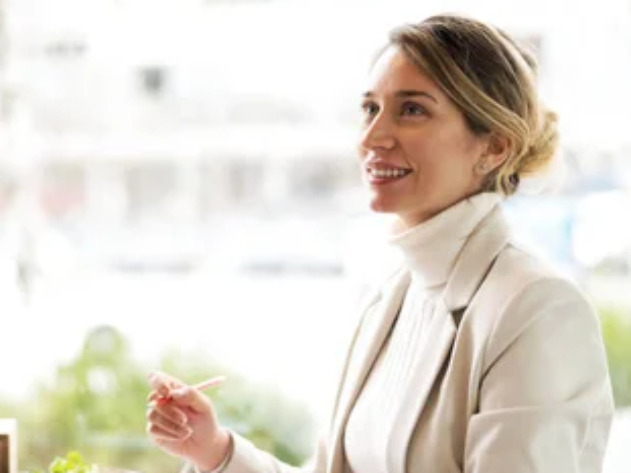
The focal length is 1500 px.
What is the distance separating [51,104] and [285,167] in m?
0.82

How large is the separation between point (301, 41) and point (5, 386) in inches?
57.7

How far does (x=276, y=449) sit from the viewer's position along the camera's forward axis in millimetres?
4440

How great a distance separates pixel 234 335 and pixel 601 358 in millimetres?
2789

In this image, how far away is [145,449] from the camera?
14.5ft

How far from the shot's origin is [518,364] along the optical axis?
206 cm

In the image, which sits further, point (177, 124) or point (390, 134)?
point (177, 124)

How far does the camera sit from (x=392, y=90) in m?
2.31

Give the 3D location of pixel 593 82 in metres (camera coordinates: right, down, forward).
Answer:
(0.93, -0.51, 5.01)

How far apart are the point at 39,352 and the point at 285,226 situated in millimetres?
889

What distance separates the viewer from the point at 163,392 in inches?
96.9

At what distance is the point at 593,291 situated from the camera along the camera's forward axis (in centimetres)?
495

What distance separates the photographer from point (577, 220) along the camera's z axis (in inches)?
194

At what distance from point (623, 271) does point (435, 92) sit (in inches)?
112

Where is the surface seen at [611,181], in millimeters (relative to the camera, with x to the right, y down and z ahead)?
(985, -182, 5006)

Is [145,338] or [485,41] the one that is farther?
[145,338]

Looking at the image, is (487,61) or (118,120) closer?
(487,61)

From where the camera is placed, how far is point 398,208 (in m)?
2.32

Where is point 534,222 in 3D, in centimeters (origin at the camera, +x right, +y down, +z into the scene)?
(71, -5, 485)

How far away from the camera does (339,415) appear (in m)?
2.43

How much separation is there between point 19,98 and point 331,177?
1.09 m
